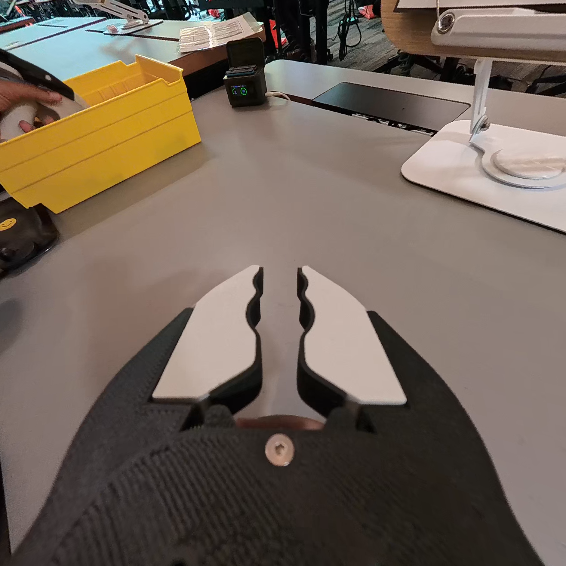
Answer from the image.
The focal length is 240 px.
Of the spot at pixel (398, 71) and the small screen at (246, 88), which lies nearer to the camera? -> small screen at (246, 88)
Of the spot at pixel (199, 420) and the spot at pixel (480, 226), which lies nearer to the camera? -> spot at pixel (199, 420)
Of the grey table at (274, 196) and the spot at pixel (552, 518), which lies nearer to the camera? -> spot at pixel (552, 518)
